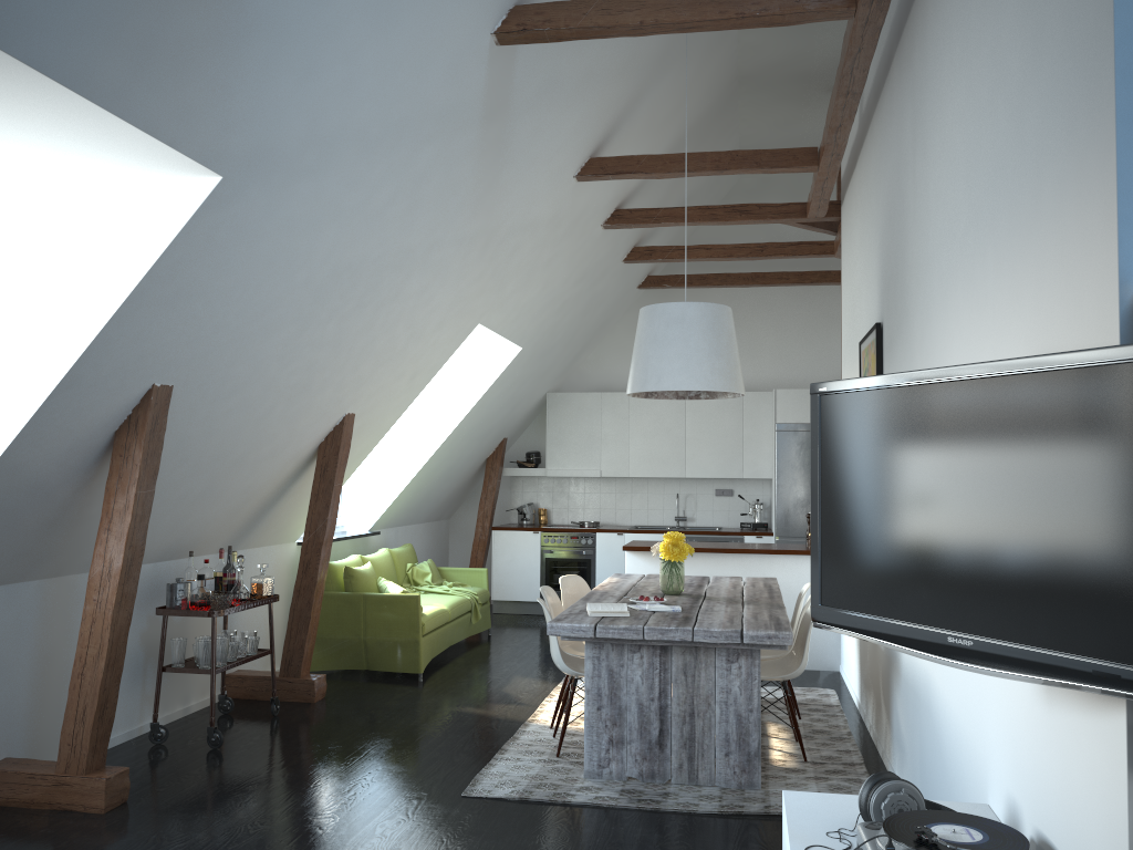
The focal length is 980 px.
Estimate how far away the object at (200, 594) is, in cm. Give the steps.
Endpoints: (202, 574), (198, 610)
True size ≈ 20.1 cm
Size in pixels = sqrt((202 - 198)^2 + (610 - 574)^2) = 36 px
Distance from the camera = focal length * true size / size in pixels = 980 * 20.1 / 36 = 547.2 cm
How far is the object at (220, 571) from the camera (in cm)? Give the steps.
Endpoints: (219, 548), (218, 592)
True size ≈ 26.3 cm
Size in pixels = sqrt((219 - 218)^2 + (592 - 548)^2) = 44 px
Distance from the camera = focal length * true size / size in pixels = 980 * 26.3 / 44 = 585.8 cm
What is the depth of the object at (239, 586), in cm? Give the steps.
Endpoints: (240, 554), (240, 600)
True size ≈ 26.3 cm
Size in pixels = 600 - 554 = 46 px
Distance from the camera = focal length * true size / size in pixels = 980 * 26.3 / 46 = 560.3 cm
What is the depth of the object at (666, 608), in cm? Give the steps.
Endpoints: (646, 607), (682, 608)
True size ≈ 18.6 cm
Size in pixels = sqrt((682 - 646)^2 + (608 - 607)^2) = 36 px
Distance from the camera = focal length * true size / size in pixels = 980 * 18.6 / 36 = 506.3 cm
